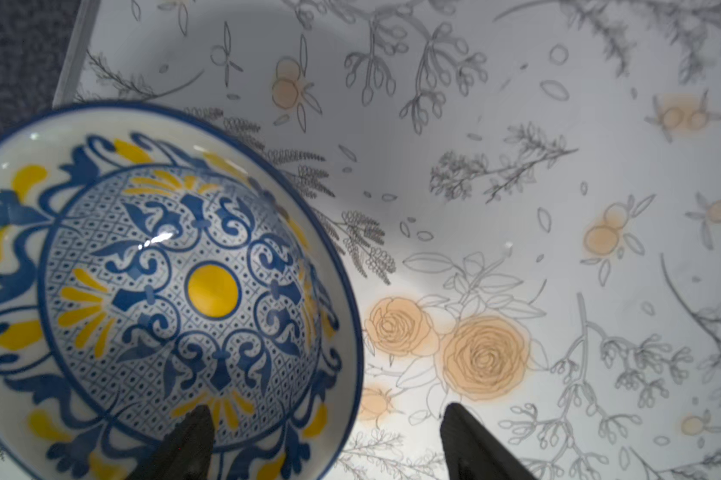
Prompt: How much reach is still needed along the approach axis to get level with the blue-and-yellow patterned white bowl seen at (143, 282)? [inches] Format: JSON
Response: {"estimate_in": 1.7}

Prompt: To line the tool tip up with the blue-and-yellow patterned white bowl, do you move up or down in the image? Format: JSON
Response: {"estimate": "up"}

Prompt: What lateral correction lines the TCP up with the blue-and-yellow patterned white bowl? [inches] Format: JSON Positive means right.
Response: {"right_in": -3.0}

